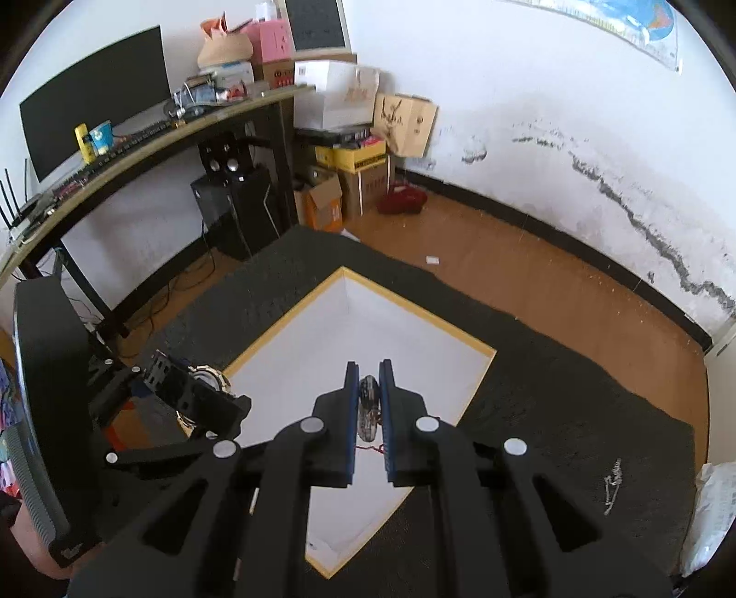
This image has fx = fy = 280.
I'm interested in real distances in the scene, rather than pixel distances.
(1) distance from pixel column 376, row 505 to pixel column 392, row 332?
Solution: approx 25.5 centimetres
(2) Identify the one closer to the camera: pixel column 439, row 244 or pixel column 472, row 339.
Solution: Should be pixel column 472, row 339.
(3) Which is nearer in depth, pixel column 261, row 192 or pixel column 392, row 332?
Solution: Pixel column 392, row 332, I think.
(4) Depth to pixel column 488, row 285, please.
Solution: It's about 113.9 centimetres away.
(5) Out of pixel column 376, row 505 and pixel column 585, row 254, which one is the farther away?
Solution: Farther: pixel column 585, row 254
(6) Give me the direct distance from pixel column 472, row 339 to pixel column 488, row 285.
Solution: Looks like 90.9 centimetres.
